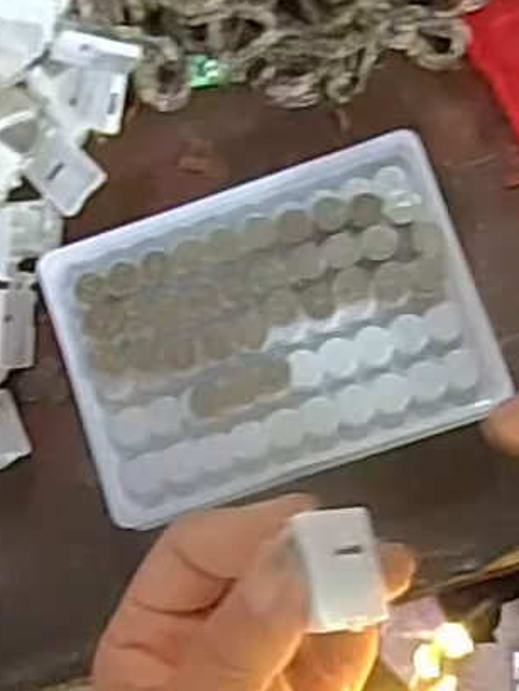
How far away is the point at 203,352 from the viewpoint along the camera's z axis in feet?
1.072

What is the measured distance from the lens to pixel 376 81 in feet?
1.189

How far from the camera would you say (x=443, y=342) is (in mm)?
324

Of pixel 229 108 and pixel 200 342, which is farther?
pixel 229 108

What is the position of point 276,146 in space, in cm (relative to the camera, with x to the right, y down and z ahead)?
(0.6, -7.0, 36.4)

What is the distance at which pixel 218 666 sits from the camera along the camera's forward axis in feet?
0.754

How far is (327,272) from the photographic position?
12.91 inches

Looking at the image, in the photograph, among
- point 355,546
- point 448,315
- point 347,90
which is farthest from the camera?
point 347,90

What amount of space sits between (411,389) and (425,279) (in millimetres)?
35

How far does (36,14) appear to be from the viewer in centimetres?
32.6

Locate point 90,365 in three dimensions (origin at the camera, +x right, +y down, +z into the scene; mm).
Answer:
(-55, 7, 329)

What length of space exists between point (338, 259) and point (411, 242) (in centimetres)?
2.3

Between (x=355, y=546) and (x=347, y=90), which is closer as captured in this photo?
(x=355, y=546)

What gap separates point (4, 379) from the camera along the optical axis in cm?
35.3

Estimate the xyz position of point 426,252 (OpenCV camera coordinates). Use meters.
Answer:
(0.053, -0.029, 0.327)

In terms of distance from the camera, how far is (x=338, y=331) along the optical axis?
1.072 feet

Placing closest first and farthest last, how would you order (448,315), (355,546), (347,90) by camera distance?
1. (355,546)
2. (448,315)
3. (347,90)

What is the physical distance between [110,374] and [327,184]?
94 millimetres

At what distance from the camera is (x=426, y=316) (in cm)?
32.5

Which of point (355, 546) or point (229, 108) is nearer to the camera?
point (355, 546)

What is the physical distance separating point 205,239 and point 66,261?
0.154 feet

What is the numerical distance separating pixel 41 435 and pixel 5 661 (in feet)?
0.257

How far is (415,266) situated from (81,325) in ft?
0.355
